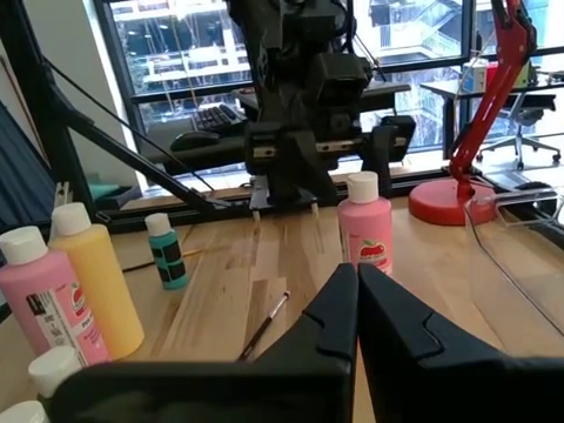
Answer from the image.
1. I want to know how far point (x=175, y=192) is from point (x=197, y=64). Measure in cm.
302.4 cm.
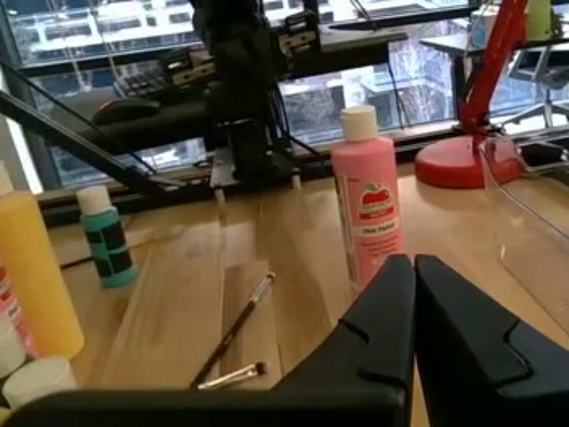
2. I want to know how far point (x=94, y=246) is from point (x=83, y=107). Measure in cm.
72.4 cm.
